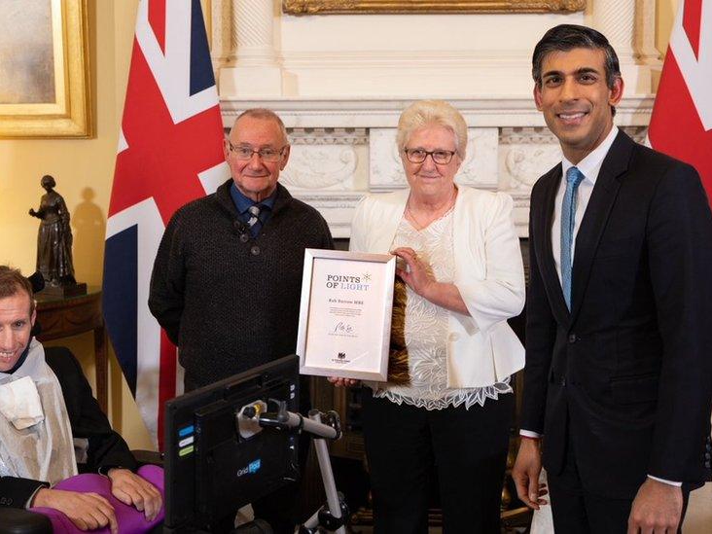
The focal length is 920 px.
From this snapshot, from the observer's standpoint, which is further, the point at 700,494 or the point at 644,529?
the point at 700,494

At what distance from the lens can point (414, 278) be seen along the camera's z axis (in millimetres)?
2358

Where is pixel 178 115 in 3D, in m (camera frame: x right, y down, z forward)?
(-0.71, -0.60, 3.62)

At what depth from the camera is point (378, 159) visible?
3.83 m

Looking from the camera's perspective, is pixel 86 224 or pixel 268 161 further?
pixel 86 224

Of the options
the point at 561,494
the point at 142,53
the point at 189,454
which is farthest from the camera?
the point at 142,53

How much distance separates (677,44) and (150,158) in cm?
214

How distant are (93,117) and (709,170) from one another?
2632 millimetres

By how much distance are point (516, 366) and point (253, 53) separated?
2050 mm

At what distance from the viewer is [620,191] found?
5.34 ft

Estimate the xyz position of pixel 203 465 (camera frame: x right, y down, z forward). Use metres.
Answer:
(-0.25, 0.32, 1.47)

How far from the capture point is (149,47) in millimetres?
3634

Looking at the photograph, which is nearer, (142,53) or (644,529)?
(644,529)

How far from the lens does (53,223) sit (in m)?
3.75

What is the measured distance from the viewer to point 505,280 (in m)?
2.44

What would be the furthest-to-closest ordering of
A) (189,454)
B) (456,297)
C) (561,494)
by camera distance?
(456,297) > (561,494) > (189,454)

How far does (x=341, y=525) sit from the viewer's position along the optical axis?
206 centimetres

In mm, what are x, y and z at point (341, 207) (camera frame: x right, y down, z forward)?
(-60, -251, 3888)

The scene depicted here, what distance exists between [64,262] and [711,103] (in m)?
2.69

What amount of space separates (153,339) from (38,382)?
3.96 ft

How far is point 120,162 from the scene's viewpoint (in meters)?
3.64

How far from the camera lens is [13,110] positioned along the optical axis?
159 inches

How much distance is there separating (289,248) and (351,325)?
0.37 m
